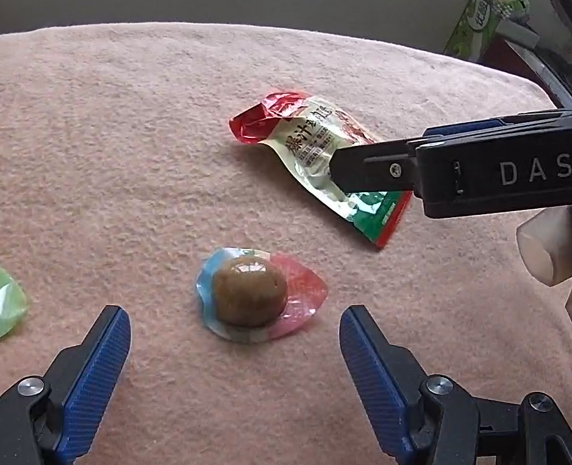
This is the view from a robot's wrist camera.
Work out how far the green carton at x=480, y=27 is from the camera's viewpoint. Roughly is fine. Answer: The z-distance from the camera to the green carton at x=480, y=27 is 72 centimeters.
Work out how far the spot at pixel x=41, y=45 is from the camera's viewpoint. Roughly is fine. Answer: The z-distance from the camera to the spot at pixel x=41, y=45 is 19 centimeters.
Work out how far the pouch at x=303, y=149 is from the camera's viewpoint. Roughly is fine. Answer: The z-distance from the camera to the pouch at x=303, y=149 is 18 centimeters.
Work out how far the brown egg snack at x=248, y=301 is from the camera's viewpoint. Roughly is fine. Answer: The z-distance from the camera to the brown egg snack at x=248, y=301 is 13 centimeters.
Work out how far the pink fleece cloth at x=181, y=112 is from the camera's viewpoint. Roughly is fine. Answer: The z-distance from the camera to the pink fleece cloth at x=181, y=112 is 19 centimeters.
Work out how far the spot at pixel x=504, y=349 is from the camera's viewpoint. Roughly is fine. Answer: The z-distance from the camera to the spot at pixel x=504, y=349 is 16 centimeters.
